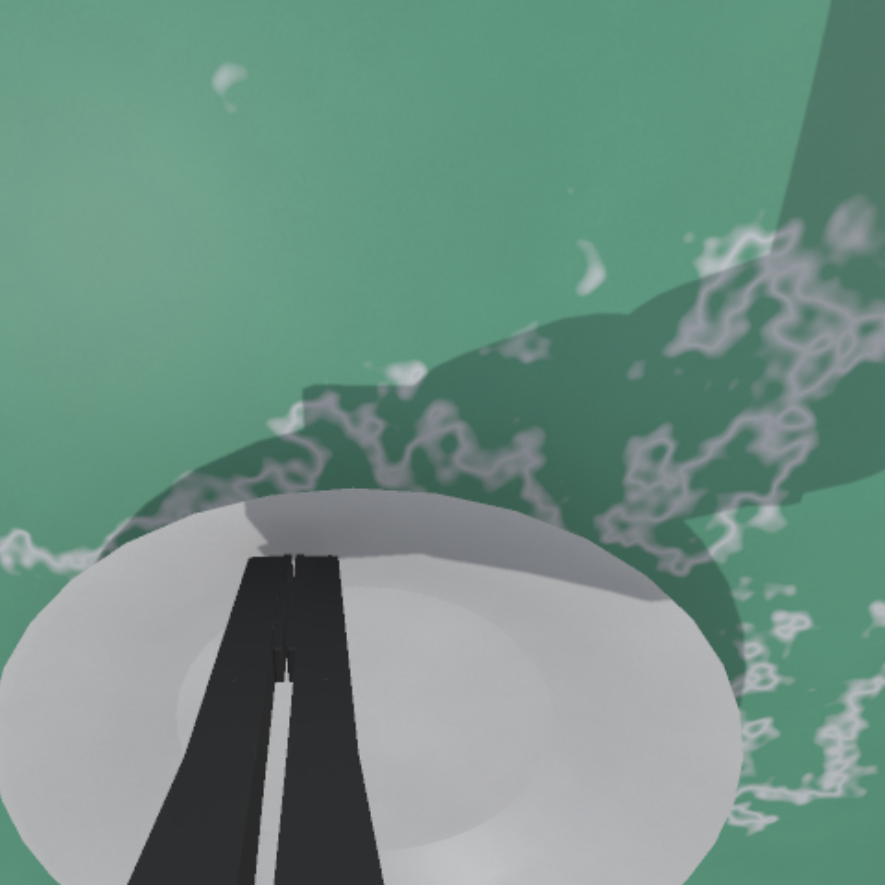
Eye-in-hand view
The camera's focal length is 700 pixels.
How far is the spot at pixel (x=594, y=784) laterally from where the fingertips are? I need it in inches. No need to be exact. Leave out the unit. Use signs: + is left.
-3

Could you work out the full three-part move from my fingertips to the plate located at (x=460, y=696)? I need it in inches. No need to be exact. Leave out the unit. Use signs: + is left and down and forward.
[-1, 2, 0]

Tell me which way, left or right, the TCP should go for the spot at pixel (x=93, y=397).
left

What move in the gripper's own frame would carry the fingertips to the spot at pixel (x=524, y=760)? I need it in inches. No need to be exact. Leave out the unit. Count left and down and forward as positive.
[-2, 3, 0]

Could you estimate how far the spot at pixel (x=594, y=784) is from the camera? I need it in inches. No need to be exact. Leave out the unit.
7

